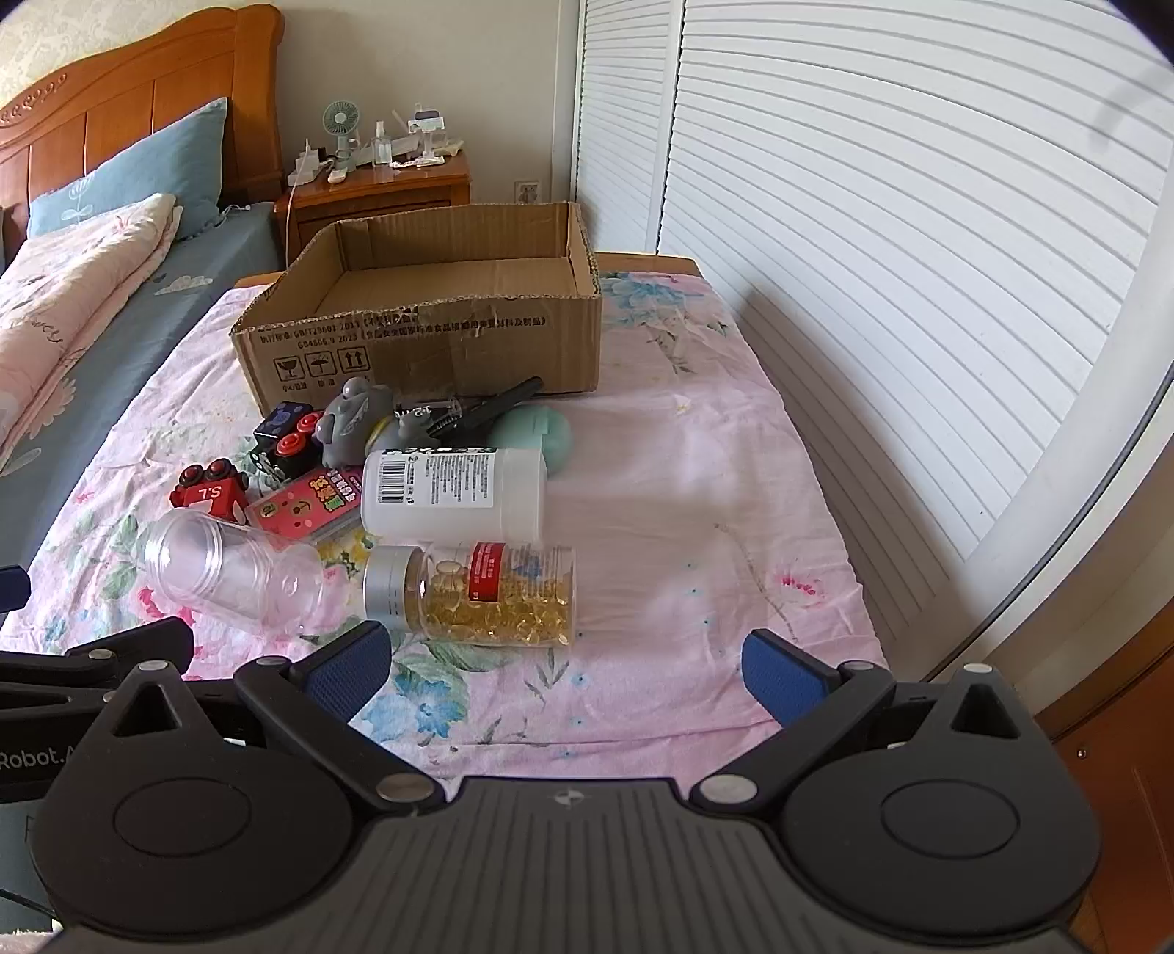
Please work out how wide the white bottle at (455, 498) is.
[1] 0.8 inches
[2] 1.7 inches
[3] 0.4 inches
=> 2
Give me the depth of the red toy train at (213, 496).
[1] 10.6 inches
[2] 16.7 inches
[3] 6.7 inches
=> 1
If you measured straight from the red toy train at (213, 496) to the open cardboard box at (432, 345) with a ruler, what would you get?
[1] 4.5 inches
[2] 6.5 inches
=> 2
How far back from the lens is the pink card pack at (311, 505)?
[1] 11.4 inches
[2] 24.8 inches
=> 1
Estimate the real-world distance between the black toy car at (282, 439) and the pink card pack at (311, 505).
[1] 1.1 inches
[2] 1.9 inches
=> 2
